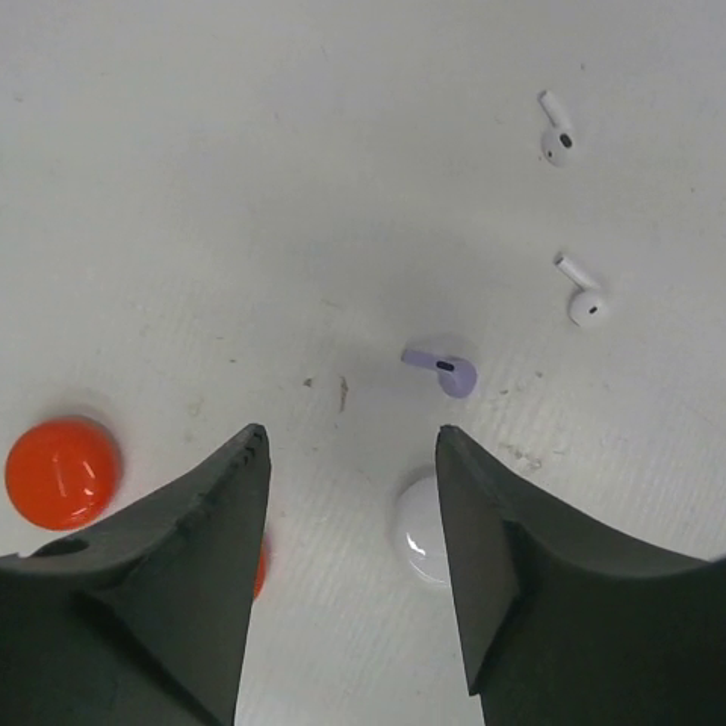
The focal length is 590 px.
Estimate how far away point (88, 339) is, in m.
0.27
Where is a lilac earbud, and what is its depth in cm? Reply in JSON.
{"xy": [443, 368], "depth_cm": 24.7}
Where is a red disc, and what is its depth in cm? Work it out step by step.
Location: (61, 471)
Edges: (5, 474), (123, 474)
Span in the image = 123 - 5 = 118 px
Physical span: about 4.9 cm
Distance = focal length * physical span / span in the image = 590 * 4.9 / 118 = 24.5 cm
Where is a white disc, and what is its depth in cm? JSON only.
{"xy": [418, 530], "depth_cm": 26.2}
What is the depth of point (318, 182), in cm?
25.9
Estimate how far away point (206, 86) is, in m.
0.26
